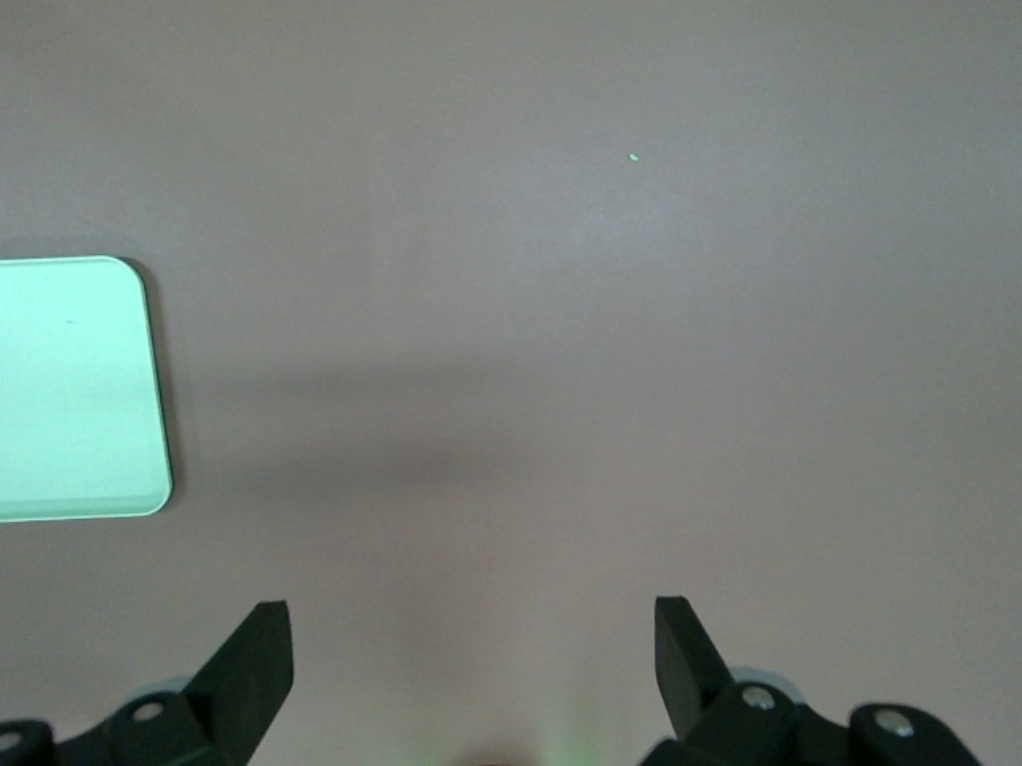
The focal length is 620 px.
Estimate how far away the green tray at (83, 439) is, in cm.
64.4
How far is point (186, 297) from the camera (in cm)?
60.8
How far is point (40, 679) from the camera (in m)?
0.69
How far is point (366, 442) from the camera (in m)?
0.64
